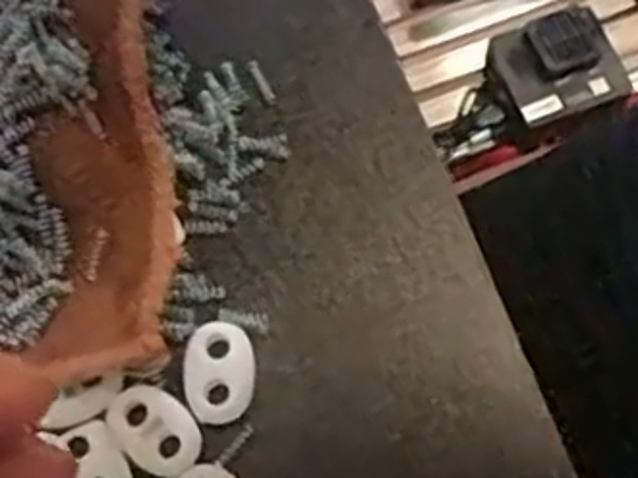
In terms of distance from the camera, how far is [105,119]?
10.57 inches

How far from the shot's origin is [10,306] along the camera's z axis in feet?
0.825

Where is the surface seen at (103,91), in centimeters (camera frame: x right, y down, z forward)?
(-5.2, -3.5, 26.9)

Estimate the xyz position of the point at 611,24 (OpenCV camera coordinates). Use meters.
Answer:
(0.205, -0.150, 0.758)

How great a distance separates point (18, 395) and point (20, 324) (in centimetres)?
6.4

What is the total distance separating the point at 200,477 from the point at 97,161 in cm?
7.9

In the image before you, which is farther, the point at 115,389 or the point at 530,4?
the point at 530,4

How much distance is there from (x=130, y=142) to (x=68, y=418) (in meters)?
0.067

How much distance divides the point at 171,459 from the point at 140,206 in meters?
0.060

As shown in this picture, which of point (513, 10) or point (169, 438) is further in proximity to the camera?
point (513, 10)

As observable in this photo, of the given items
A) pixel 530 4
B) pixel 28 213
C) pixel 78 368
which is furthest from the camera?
pixel 530 4

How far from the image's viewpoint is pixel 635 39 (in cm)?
76.6

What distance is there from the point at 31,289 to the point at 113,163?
0.035 meters

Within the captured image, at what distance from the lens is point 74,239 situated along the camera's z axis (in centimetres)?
26.0

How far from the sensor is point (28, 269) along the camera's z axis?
10.07 inches

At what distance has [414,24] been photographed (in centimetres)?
78.2

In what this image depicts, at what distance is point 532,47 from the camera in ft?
2.354

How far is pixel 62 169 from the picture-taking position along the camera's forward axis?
26.4 centimetres

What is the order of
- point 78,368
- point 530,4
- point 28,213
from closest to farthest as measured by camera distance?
point 78,368, point 28,213, point 530,4

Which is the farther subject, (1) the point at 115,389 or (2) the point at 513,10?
(2) the point at 513,10

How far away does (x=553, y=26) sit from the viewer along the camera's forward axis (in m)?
0.716

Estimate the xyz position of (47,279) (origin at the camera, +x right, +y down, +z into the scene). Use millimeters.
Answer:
(-62, 9, 256)
